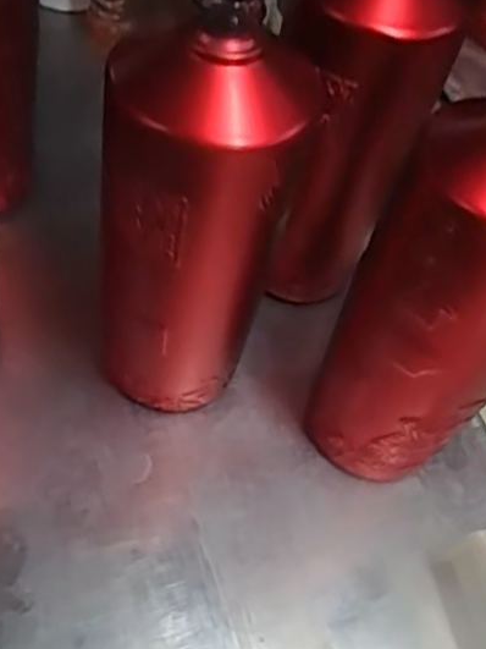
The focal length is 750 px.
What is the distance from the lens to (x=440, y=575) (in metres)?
0.378

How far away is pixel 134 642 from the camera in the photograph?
0.324 m

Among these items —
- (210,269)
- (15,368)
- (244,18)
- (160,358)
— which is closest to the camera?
(244,18)

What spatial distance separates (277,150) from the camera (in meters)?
0.287

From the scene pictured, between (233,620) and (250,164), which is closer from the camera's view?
(250,164)

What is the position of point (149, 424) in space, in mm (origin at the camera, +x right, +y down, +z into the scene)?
(-51, 55, 403)

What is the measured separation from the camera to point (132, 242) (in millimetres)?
323

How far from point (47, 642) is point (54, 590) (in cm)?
2.4

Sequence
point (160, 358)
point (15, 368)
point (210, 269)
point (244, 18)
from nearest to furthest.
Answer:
point (244, 18) < point (210, 269) < point (160, 358) < point (15, 368)

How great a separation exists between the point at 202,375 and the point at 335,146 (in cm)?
13.7

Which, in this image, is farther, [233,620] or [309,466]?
[309,466]

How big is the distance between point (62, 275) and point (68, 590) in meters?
0.204

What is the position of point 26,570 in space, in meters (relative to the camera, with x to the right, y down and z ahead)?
(-0.101, 0.115, 0.334)

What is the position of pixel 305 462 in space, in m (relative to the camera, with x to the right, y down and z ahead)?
(0.034, 0.076, 0.408)

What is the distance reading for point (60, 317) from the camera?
1.451 feet

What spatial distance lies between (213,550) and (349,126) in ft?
0.736

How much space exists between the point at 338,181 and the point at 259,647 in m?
0.249

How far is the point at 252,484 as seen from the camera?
39.1 centimetres

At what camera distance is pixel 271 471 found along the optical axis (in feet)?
1.308

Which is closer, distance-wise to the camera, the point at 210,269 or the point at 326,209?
the point at 210,269

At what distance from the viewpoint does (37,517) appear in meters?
0.352

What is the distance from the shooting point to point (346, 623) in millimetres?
353

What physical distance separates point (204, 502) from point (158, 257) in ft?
0.442
